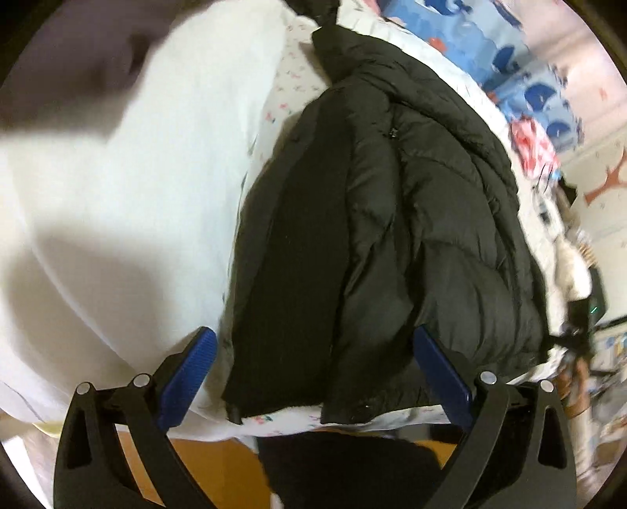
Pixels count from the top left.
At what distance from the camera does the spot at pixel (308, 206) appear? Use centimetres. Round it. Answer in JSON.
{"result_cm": 15}

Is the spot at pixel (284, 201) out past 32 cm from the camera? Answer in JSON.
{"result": false}

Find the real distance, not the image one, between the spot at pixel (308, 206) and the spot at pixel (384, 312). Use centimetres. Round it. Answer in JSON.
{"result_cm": 8}

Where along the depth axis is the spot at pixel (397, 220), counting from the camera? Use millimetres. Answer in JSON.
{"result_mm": 164}

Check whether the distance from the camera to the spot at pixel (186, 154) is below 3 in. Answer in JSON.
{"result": false}

